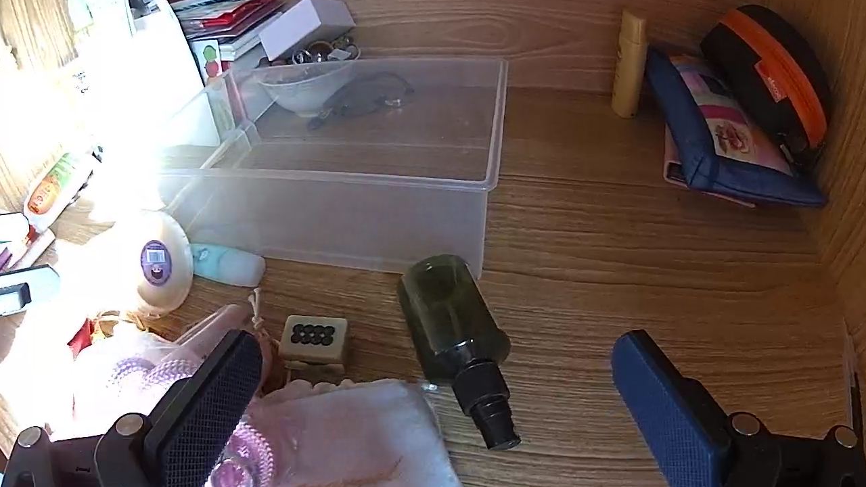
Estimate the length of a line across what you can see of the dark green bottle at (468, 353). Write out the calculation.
Real span ≈ 4.0 cm
Edge pixels: (423, 372), (508, 337)
Span in the image = √((508 − 423)² + (372 − 337)²) = 92 px
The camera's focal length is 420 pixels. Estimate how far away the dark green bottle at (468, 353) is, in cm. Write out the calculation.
Depth = focal length × real span ÷ span in the image = 420 × 4.0 ÷ 92 = 18.3 cm
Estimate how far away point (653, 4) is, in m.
0.323
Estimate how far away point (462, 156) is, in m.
0.328
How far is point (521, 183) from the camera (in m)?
0.299
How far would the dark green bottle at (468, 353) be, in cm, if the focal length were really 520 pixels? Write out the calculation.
Depth = focal length × real span ÷ span in the image = 520 × 4.0 ÷ 92 = 22.6 cm
